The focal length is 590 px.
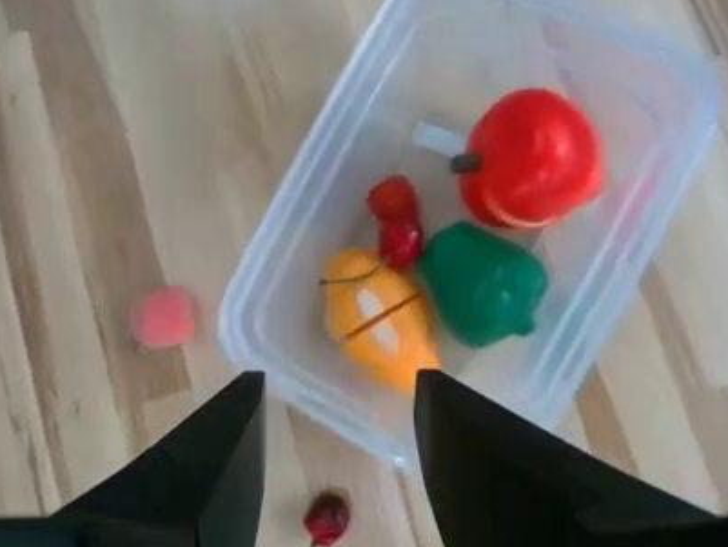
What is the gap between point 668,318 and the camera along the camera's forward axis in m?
0.288

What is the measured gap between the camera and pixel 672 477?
28.0 cm

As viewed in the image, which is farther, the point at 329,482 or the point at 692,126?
the point at 329,482

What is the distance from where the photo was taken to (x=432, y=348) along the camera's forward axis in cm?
27.2

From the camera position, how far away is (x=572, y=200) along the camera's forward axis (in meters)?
0.261

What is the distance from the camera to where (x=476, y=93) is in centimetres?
30.5

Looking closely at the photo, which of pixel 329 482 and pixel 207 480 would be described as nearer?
pixel 207 480

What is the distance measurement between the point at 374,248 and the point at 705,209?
0.153 metres

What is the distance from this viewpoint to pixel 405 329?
26.0 cm

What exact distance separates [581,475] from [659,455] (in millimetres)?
246

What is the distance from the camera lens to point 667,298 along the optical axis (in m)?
0.289

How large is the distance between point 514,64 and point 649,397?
0.560 feet

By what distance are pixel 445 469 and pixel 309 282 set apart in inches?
8.44

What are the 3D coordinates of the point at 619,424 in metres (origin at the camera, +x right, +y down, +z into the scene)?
(0.116, 0.070, 0.284)

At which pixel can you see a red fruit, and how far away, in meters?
[534, 157], 0.247 meters

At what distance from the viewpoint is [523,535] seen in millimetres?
68

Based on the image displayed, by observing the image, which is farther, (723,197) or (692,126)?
(723,197)

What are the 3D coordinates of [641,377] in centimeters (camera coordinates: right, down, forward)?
(12.6, 4.8, 28.6)
